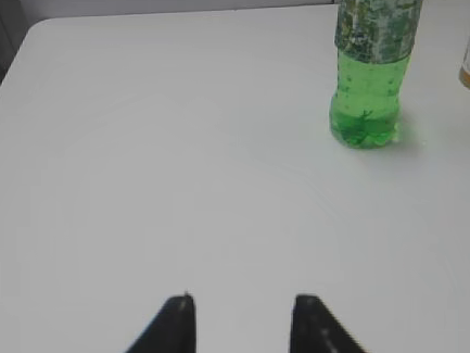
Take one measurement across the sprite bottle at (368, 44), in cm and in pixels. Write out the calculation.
Real size ≈ 5.6 cm
Edges: (336, 40), (410, 50)
Size in the image = √((410 − 336)² + (50 − 40)²) = 75 px
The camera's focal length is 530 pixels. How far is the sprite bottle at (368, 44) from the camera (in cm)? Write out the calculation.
Depth = focal length × real size / size in the image = 530 × 5.6 / 75 = 39.6 cm
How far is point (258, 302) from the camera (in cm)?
37.3
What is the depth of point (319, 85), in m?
0.545
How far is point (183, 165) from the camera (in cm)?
46.8
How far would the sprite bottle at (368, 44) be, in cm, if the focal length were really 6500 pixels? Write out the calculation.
Depth = focal length × real size / size in the image = 6500 × 5.6 / 75 = 485.3 cm
